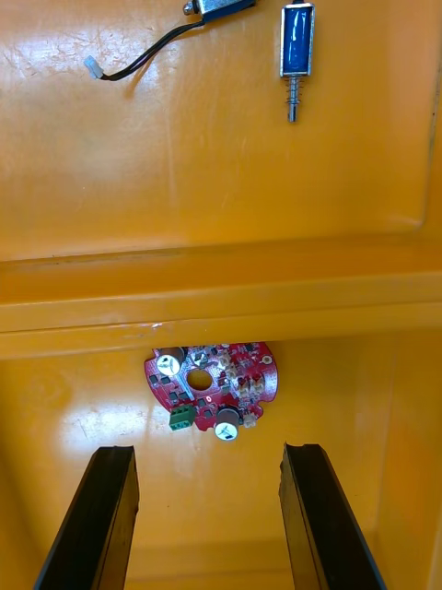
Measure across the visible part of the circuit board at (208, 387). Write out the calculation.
Physical size ~ 8.8 cm
Edge pixels: (153, 392), (277, 382)
Size in pixels = sqrt((277 - 153)**2 + (392 - 382)**2) = 124 px
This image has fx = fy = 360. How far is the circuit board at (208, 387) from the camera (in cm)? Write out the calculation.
Depth = focal length * physical size / size in pixels = 360 * 8.8 / 124 = 25.5 cm
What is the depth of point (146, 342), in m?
0.178
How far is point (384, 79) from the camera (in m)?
0.197
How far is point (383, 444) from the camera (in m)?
0.279
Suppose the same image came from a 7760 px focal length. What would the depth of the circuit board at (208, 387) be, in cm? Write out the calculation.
Depth = focal length * physical size / size in pixels = 7760 * 8.8 / 124 = 550.7 cm
